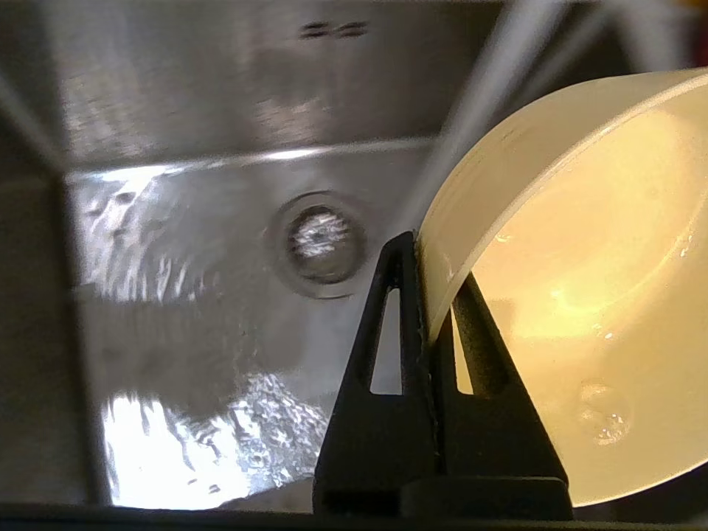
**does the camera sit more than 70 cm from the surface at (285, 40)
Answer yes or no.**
No.

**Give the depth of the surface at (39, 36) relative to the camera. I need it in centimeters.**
The camera is 32.1 cm from the surface at (39, 36).

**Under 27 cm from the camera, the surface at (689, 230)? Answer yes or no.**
Yes.

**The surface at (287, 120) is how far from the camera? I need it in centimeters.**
47.2 cm from the camera.

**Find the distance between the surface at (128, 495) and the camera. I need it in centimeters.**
The surface at (128, 495) sits about 40.7 cm away.

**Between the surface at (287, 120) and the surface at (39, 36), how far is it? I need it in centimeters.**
Around 20.6 cm.

